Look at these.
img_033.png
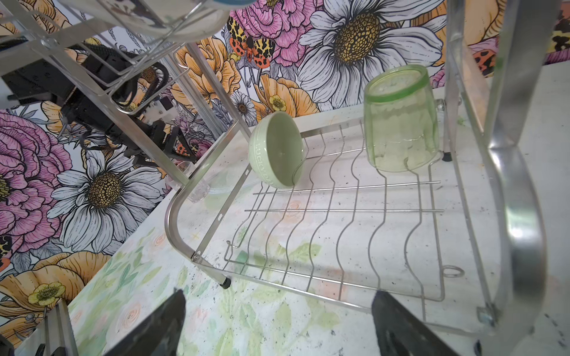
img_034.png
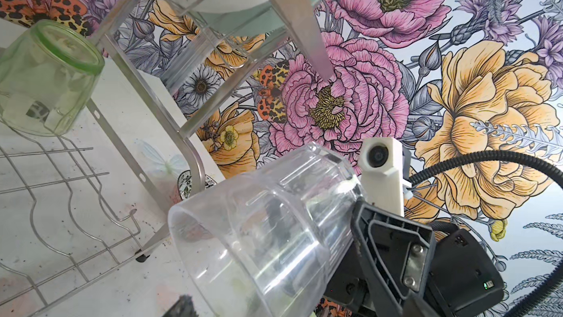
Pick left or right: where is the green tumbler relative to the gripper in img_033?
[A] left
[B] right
[B]
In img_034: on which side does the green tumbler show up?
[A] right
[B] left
[B]
